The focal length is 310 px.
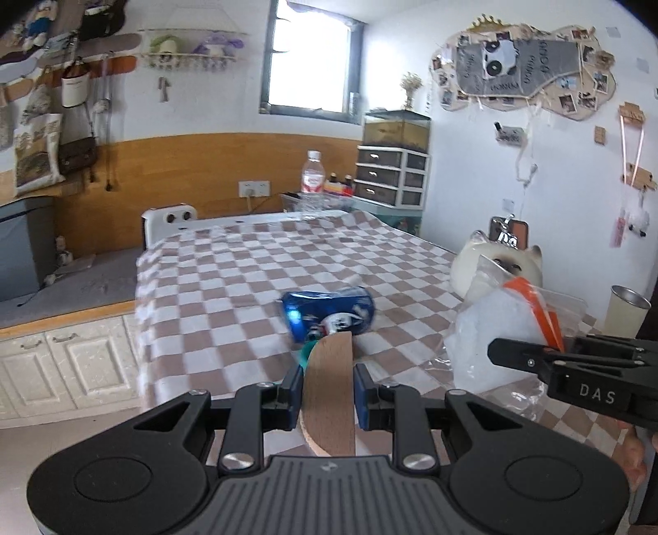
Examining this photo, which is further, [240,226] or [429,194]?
[429,194]

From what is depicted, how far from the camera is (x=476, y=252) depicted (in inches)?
18.19

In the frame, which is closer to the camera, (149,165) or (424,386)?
(424,386)

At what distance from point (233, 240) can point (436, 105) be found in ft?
4.060

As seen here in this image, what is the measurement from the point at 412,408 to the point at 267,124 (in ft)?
5.558

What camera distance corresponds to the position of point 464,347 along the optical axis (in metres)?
0.230

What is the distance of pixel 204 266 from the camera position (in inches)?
21.41

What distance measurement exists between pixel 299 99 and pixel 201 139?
640mm

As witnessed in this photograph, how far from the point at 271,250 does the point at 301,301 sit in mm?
356

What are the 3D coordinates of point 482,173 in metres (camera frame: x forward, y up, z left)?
(1.134, 0.552, -0.669)

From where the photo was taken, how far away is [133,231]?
128.1 cm

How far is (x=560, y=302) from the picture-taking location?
0.526ft

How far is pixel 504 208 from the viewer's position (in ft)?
3.560

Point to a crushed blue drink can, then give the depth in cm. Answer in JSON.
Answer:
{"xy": [329, 315], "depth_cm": 32.4}

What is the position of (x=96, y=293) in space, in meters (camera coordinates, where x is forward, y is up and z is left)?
(0.877, 0.026, 0.833)

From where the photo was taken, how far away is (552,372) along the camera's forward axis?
128 millimetres

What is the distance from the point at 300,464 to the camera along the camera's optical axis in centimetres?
6.1
